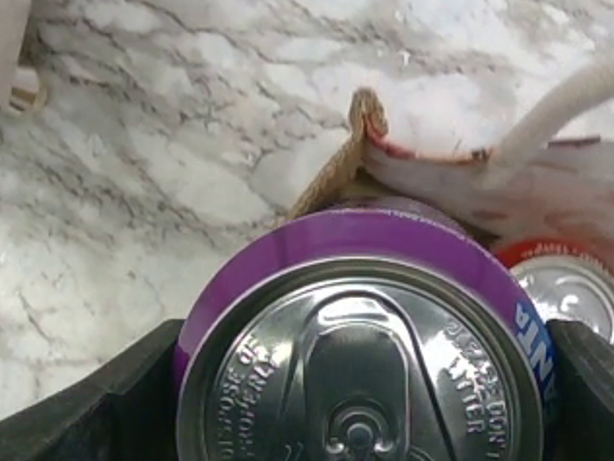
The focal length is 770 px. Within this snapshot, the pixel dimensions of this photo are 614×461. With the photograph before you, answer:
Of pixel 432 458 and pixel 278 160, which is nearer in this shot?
pixel 432 458

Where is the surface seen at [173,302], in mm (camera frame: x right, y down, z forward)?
(-62, 34, 372)

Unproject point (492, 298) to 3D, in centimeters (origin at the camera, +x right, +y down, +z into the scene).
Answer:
(2.9, 1.1, 11.6)

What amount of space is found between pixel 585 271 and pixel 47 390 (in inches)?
10.16

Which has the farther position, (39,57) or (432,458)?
(39,57)

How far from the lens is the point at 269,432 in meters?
0.115

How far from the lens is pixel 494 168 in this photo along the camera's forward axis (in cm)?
20.5

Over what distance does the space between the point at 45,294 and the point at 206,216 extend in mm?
84

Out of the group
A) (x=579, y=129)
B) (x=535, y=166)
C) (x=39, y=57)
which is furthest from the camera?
(x=39, y=57)

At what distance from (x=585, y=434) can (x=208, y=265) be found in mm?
278

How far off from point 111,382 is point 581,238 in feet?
0.745

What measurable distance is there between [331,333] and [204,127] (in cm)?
27.1

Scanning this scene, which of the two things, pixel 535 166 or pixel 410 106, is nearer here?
pixel 535 166

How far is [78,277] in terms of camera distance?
37.6 cm

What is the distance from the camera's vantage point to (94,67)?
0.377 m

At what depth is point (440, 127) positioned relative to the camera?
0.362m

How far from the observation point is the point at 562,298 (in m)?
0.248

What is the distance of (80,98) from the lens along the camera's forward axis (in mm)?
377

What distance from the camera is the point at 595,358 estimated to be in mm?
113

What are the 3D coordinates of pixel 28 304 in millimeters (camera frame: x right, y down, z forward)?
(-130, 35, 378)

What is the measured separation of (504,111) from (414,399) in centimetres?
27.1

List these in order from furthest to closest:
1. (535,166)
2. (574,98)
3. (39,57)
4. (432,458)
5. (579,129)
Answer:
(39,57) > (579,129) > (535,166) > (574,98) > (432,458)

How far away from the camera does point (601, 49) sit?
13.99 inches
